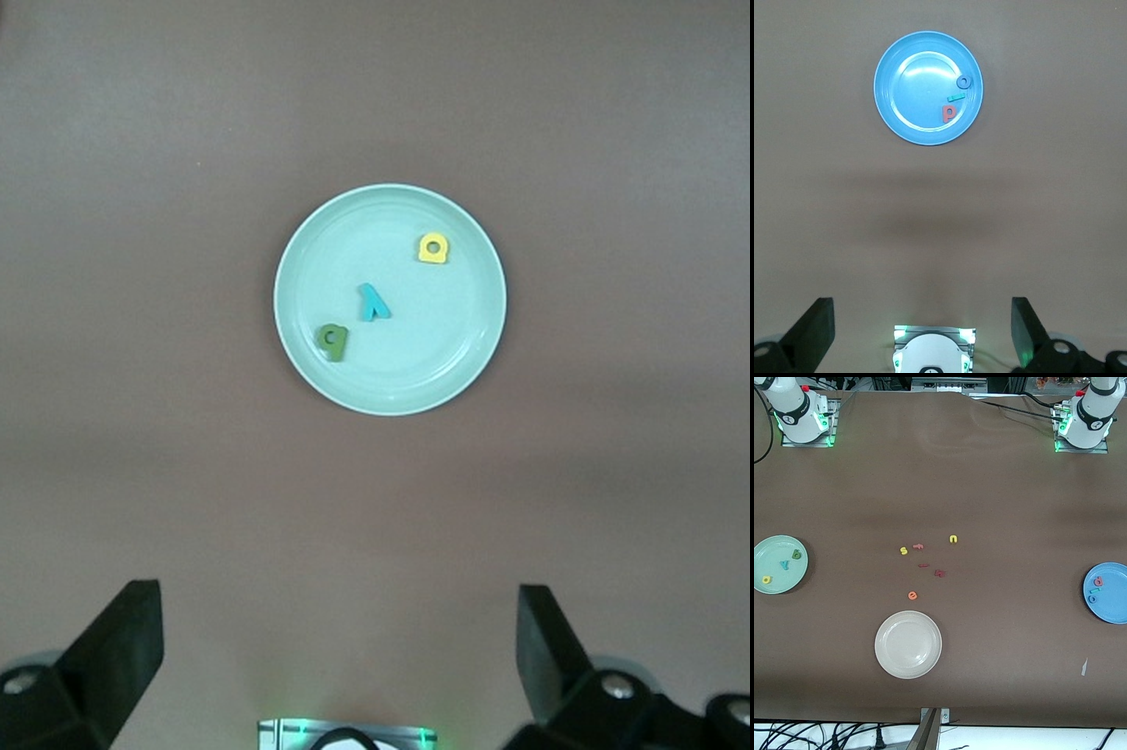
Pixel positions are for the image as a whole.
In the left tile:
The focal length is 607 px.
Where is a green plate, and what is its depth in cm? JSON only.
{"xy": [413, 351], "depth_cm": 54.9}
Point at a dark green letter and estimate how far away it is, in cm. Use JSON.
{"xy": [330, 337], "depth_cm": 54.4}
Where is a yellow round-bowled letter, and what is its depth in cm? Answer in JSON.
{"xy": [431, 246], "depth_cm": 52.4}
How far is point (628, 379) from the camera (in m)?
0.556
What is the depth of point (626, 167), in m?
0.510
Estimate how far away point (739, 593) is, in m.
0.611
